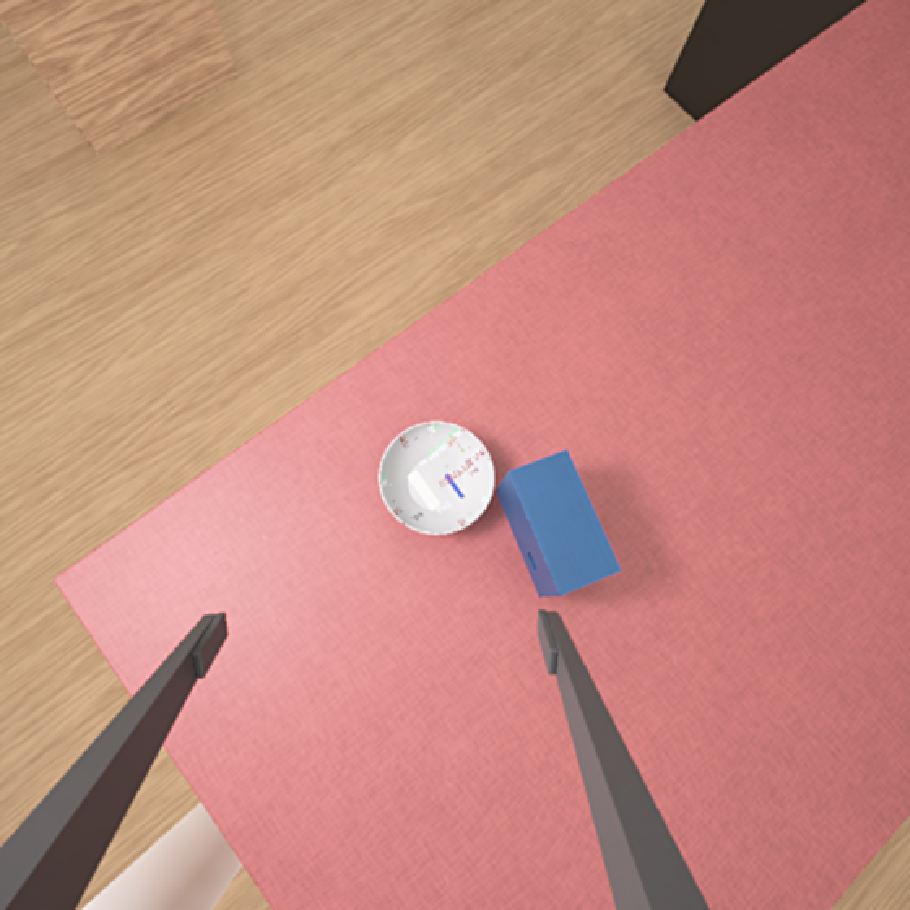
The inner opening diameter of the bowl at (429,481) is 9 centimetres.
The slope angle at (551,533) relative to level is 0°.
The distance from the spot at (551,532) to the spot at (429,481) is 13 centimetres.
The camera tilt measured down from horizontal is 75°.
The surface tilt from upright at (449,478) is 90°.
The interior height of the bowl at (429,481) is 3 centimetres.
